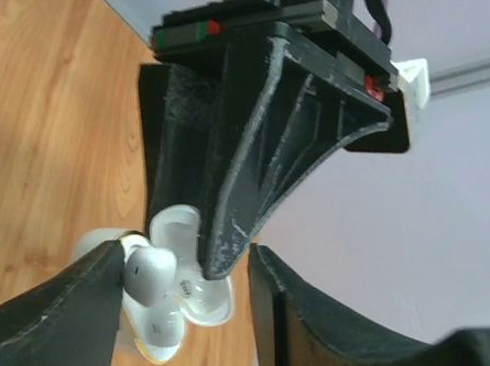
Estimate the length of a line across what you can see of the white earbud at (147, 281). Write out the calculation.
Actual size ≈ 1.9 cm
Endpoints: (143, 304), (154, 247)
Apparent size = sqrt((154 - 143)^2 + (304 - 247)^2) = 58 px
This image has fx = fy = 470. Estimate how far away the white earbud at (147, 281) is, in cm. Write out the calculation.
Depth = focal length * actual size / apparent size = 470 * 1.9 / 58 = 15.4 cm
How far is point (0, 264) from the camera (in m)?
0.386
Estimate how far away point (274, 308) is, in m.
0.108
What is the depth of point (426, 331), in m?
0.612
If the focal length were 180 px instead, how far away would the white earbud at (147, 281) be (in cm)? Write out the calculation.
Depth = focal length * actual size / apparent size = 180 * 1.9 / 58 = 5.9 cm
